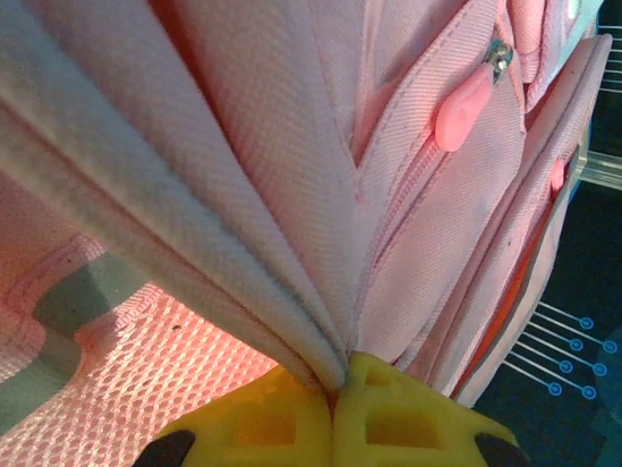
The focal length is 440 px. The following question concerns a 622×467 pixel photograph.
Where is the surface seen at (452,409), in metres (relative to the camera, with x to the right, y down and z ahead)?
(0.022, 0.028, 0.069)

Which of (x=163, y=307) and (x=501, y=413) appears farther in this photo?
(x=501, y=413)

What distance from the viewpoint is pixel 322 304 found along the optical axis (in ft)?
0.26

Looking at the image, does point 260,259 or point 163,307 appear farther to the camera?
point 163,307

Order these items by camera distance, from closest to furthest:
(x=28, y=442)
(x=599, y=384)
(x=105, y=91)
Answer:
(x=105, y=91) < (x=28, y=442) < (x=599, y=384)

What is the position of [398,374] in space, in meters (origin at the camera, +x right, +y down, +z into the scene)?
(0.016, 0.026, 0.082)

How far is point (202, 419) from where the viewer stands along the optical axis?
6.7cm

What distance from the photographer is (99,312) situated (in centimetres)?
8.3

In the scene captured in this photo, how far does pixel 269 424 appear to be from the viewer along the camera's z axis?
7.2 cm

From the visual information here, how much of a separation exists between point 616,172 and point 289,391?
811mm

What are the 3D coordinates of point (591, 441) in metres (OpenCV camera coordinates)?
(0.384, 0.284, 0.590)

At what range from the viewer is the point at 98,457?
91mm

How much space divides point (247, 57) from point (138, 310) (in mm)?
53

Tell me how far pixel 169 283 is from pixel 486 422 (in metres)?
0.05

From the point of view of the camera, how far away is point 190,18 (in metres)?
0.06

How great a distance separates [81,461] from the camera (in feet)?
0.29

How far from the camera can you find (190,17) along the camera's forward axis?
62 millimetres

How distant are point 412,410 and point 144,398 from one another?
58 mm

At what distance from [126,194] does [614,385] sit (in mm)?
742

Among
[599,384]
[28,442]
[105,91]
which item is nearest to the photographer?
[105,91]

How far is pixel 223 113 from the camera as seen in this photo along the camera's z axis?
0.222ft

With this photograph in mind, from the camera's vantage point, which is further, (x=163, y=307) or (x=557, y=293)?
(x=557, y=293)
